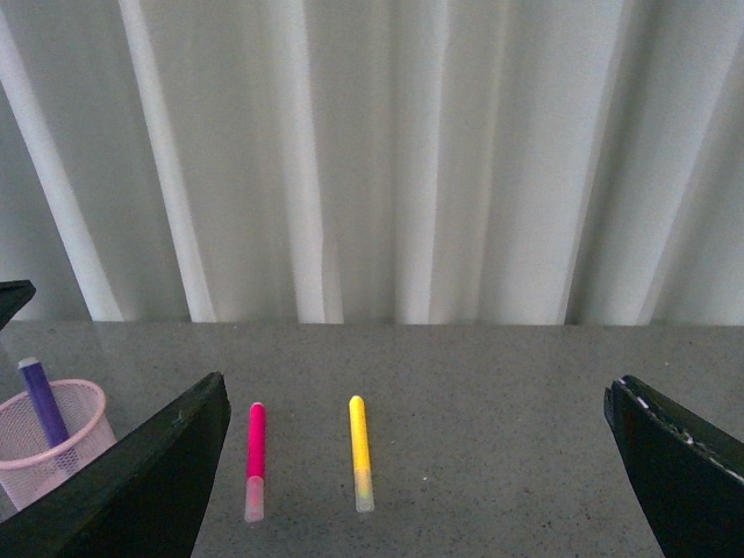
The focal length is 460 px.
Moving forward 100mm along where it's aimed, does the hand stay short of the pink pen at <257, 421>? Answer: yes
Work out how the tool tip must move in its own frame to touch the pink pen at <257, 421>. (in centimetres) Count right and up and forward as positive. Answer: [-12.6, -28.6, 26.1]
